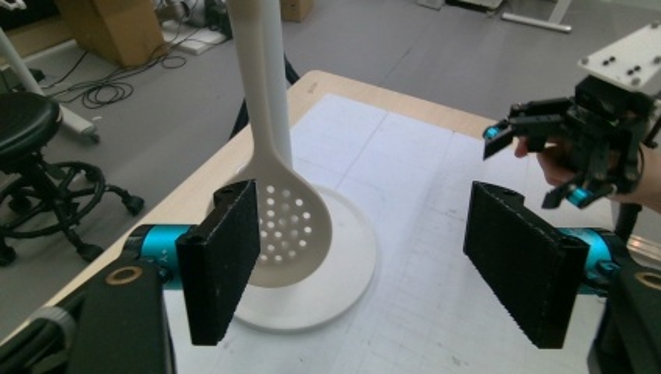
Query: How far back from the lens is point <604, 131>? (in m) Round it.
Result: 0.3 m.
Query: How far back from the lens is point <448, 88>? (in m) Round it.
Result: 1.9 m.
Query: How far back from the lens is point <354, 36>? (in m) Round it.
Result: 2.3 m.
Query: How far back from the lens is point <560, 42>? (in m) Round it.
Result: 2.4 m.
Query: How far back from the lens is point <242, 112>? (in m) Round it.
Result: 1.5 m.
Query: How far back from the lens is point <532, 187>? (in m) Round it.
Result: 0.5 m.
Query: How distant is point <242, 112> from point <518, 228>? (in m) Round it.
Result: 1.5 m.
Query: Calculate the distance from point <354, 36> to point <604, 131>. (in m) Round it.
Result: 2.2 m.
